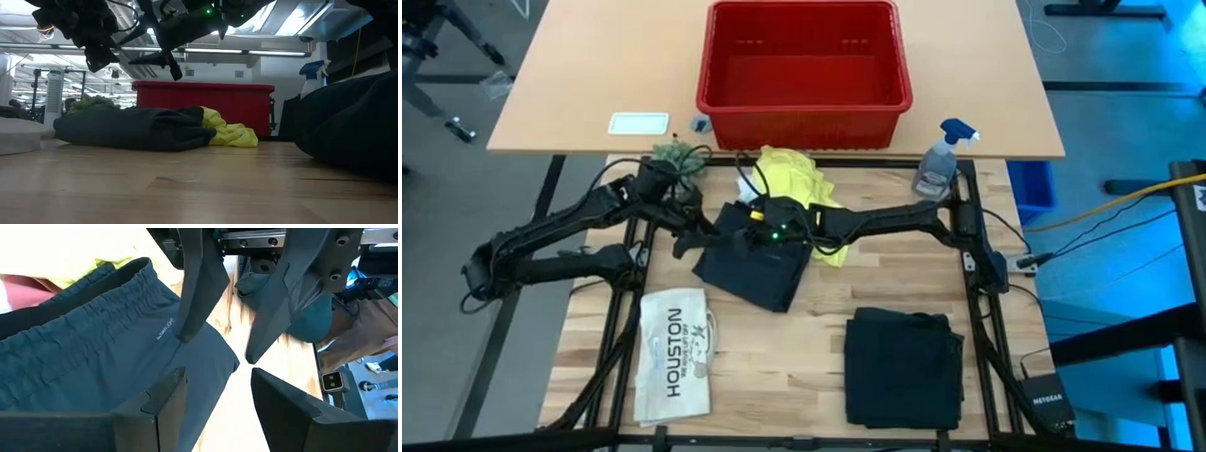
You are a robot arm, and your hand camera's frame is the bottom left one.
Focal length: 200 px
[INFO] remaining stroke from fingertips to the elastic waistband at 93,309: 11.2 centimetres
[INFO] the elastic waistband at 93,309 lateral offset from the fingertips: left 12.3 centimetres
